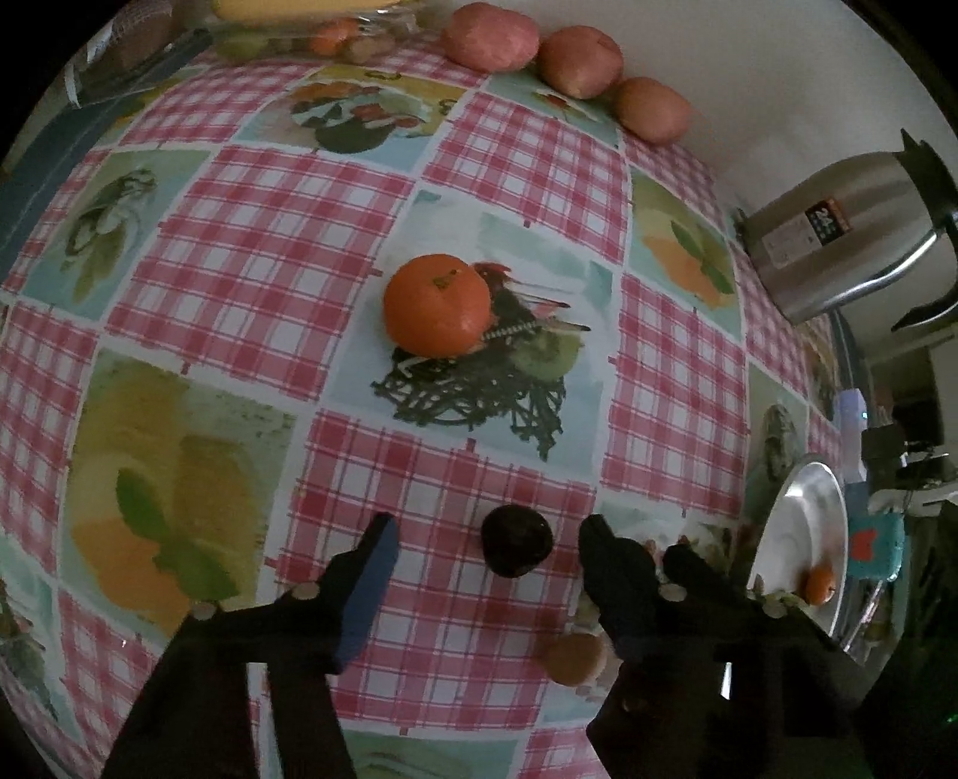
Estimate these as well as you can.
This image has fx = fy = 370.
Given the small dark round fruit located at (517, 534) and the orange located at (437, 304), the object that is smaller in reality is the small dark round fruit.
Toward the orange located at (437, 304), the small dark round fruit located at (517, 534) must move in the image in this vertical direction: up.
